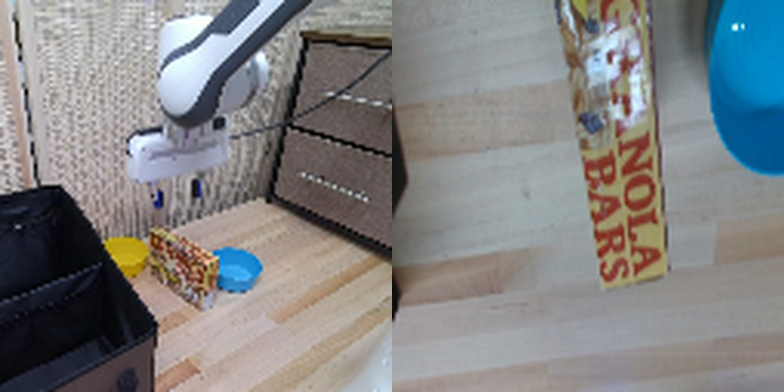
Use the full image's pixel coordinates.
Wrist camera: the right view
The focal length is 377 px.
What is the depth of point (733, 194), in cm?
32.6
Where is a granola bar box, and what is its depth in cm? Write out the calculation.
Position in the image: (623, 139)
Edges: (580, 144), (656, 139)
Size in pixels = sqrt((656 - 580)^2 + (144 - 139)^2) = 76 px
Real size: about 3.3 cm
Depth = focal length * real size / size in pixels = 377 * 3.3 / 76 = 16.4 cm
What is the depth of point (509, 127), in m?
0.297
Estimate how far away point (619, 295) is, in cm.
36.7
